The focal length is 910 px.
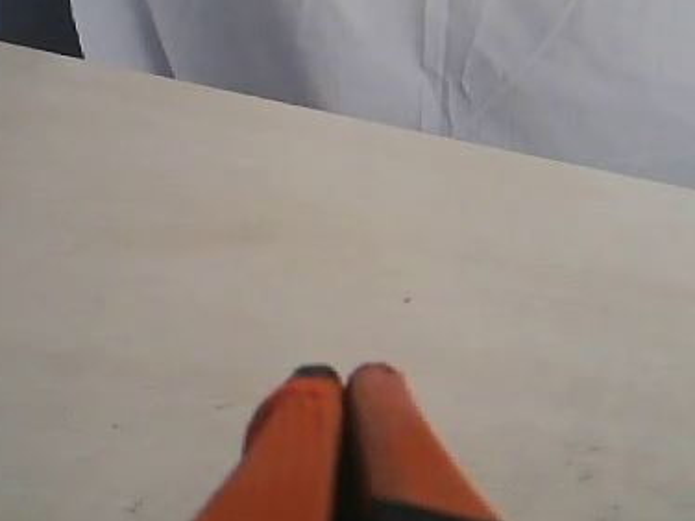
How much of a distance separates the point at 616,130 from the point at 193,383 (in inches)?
21.90

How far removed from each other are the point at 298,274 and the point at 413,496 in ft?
1.326

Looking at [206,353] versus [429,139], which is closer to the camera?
[206,353]

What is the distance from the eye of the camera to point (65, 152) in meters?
0.540

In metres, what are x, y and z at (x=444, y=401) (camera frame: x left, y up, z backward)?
(-0.045, -0.065, -0.430)

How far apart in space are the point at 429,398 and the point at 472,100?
1.469ft

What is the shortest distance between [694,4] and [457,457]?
526 mm

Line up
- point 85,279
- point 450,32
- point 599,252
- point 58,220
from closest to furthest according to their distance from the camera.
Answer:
point 85,279
point 58,220
point 599,252
point 450,32

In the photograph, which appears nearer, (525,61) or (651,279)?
(651,279)

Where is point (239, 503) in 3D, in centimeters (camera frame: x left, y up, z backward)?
(1.0, -2.2, -8.4)

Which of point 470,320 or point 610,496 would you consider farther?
point 470,320

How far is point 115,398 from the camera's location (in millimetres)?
383

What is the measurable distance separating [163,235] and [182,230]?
1.2 cm

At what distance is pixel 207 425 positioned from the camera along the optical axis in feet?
1.250

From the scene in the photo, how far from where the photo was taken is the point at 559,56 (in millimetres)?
791

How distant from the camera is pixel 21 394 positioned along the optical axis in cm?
37.3

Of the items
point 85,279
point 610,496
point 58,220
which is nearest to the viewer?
point 610,496

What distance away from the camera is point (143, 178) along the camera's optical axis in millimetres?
536

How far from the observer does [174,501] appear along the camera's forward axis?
13.62 inches

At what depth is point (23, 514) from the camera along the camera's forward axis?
0.327 m

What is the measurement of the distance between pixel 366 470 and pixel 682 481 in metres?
0.369

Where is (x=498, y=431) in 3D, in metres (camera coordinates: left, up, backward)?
(-0.068, -0.077, -0.421)

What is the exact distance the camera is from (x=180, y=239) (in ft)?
1.609
